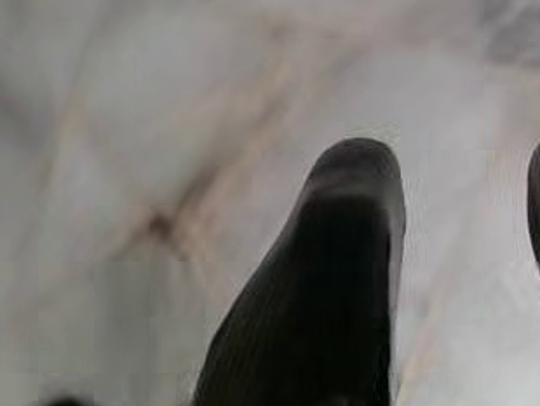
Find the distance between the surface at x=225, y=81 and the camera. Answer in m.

0.696 meters from the camera.

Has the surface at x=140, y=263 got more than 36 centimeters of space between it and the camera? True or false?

true

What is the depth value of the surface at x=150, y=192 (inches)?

The surface at x=150, y=192 sits about 27.5 inches away.

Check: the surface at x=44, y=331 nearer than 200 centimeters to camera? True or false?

true

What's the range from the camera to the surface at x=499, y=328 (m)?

Maybe 0.624 meters.

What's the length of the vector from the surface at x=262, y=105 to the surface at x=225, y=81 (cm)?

I get 4.5 centimeters.

